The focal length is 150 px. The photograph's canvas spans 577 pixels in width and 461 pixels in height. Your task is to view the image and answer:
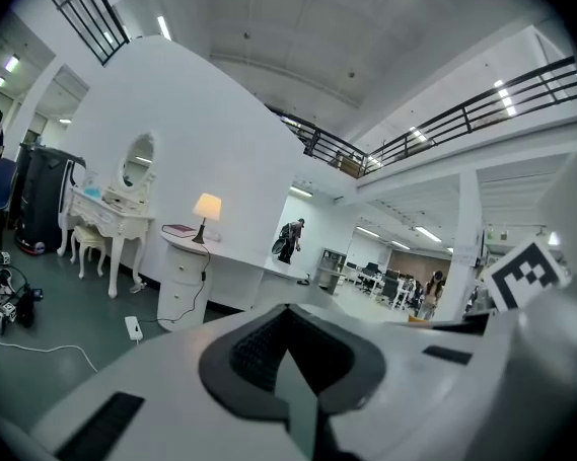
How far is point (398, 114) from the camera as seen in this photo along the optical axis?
371.6cm

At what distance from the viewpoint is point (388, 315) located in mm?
3486

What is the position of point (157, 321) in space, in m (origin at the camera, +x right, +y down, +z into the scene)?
(-1.072, 0.760, 0.915)

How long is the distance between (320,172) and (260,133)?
2.08 m

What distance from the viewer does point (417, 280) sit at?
16.409 ft

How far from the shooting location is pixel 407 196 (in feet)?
9.23

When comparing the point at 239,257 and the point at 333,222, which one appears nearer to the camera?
the point at 239,257

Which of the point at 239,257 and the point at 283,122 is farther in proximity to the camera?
the point at 283,122

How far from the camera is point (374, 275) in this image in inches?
219.24

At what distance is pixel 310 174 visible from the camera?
3262 mm

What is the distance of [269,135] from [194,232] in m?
1.27

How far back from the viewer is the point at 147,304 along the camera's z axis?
102.7 centimetres

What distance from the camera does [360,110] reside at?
13.878 ft

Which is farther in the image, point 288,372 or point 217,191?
point 217,191

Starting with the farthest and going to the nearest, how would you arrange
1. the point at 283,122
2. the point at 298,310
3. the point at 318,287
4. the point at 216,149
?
1. the point at 318,287
2. the point at 283,122
3. the point at 216,149
4. the point at 298,310

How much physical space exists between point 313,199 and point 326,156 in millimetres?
1291

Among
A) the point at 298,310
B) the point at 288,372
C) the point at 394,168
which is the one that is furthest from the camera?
the point at 394,168

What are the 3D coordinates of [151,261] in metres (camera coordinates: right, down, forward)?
(-1.451, 0.338, 1.282)

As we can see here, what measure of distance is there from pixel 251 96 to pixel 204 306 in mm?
2276

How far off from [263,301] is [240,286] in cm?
49.6

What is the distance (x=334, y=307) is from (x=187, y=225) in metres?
3.13

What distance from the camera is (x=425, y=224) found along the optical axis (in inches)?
141.52

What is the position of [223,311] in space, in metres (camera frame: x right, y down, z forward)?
(-0.695, 0.881, 1.467)
